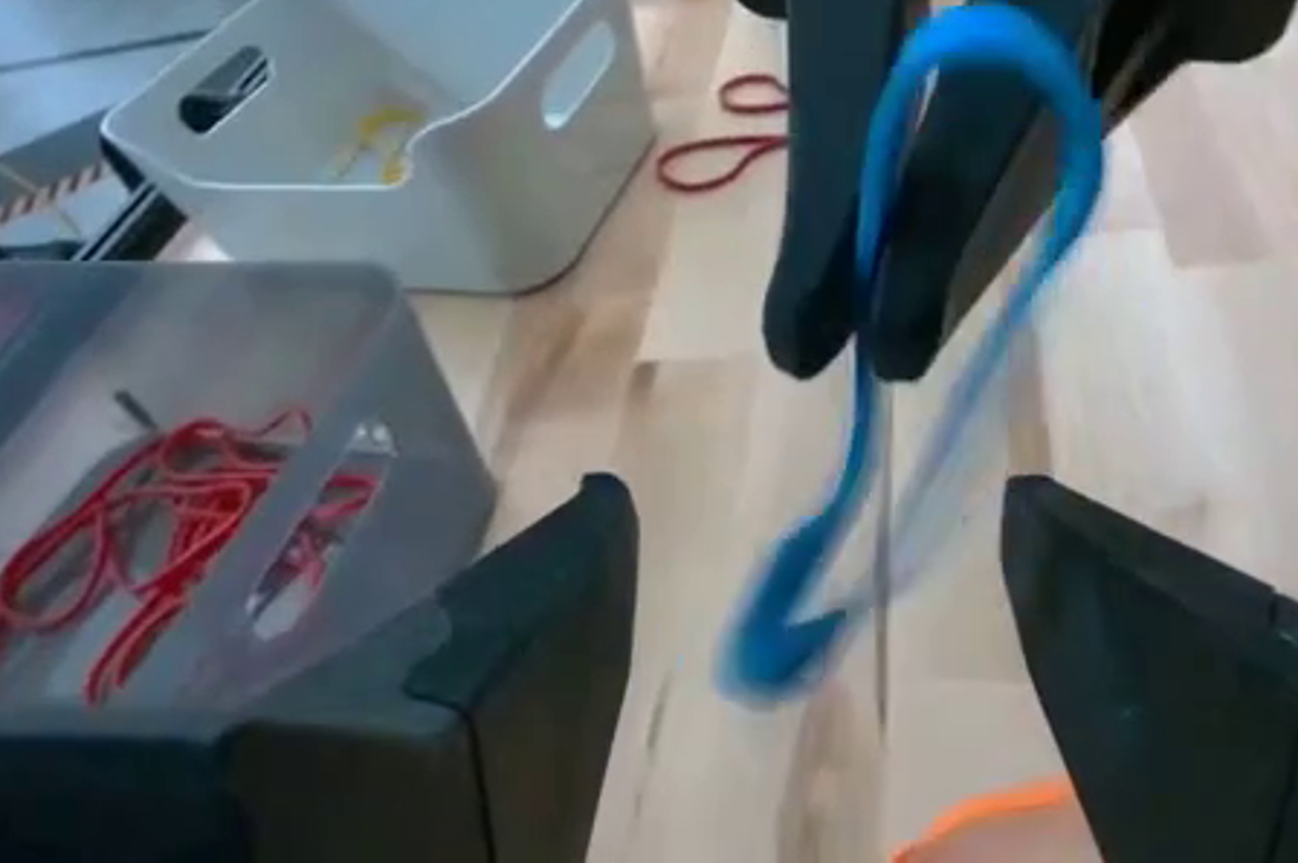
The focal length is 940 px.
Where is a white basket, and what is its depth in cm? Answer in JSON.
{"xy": [482, 39], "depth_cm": 43.8}
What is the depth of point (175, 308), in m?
0.295
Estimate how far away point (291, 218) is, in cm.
36.6
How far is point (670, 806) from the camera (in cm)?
21.6
